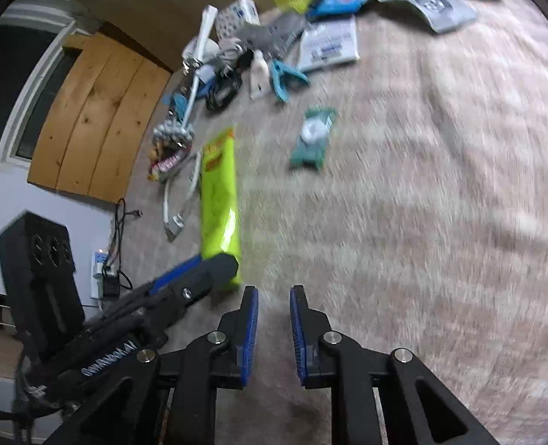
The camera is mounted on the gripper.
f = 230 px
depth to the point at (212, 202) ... 18.5 centimeters
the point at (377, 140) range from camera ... 12.1 centimeters
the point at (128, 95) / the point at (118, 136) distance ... 10.1 centimeters
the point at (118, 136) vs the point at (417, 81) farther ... the point at (118, 136)
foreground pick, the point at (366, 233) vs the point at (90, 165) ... the point at (366, 233)
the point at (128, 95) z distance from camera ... 39.4 centimeters
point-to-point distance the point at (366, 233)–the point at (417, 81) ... 10.7 centimeters
